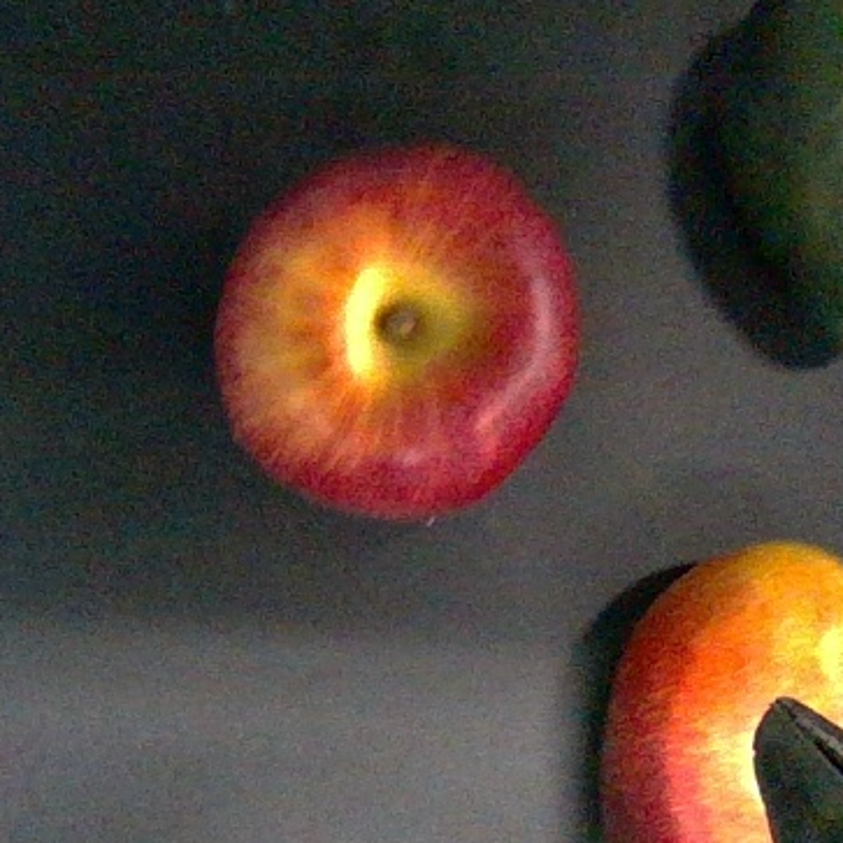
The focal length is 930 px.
one word, left or right: which side of the apple @ [398, 330] is the long red-orange fruit @ [730, 790] on in the picture?
Answer: right
Along the gripper's pointing axis, does a displacement of 200mm leave the fingertips short of the plane level with the long red-orange fruit @ [730, 790]?
Answer: no
Does the long red-orange fruit @ [730, 790] need to move down or up in the image so that it reaches the apple @ [398, 330]?
Answer: up
